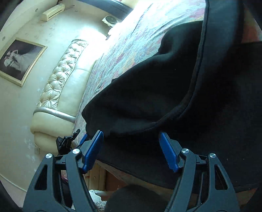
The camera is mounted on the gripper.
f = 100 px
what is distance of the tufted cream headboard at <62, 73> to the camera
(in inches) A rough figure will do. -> Estimated at 42 in.
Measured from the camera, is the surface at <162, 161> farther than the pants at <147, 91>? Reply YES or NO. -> NO
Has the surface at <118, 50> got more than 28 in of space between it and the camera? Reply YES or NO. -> NO
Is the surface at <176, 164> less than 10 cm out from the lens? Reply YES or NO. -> YES
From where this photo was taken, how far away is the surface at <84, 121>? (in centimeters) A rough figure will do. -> Estimated at 64 cm.
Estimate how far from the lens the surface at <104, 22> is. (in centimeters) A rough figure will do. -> Roughly 182 cm.
